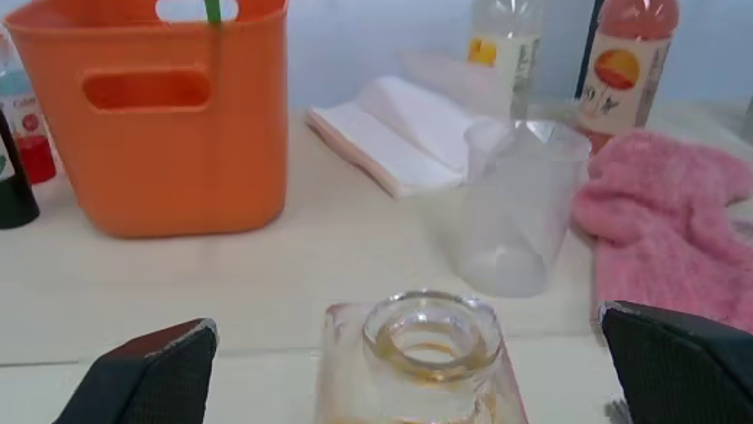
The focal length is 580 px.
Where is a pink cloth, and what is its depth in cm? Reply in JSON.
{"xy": [671, 251], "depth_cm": 34.2}
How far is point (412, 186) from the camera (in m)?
0.466
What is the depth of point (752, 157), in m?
0.506
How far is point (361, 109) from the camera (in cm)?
58.4
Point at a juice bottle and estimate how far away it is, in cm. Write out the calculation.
Pixel: (639, 19)
Endpoints: (599, 28), (668, 49)
Size in the image = √((668 − 599)² + (49 − 28)²) = 72 px
True size ≈ 5.9 cm
Distance from the camera = focal length × true size / size in the image = 580 × 5.9 / 72 = 47.5 cm
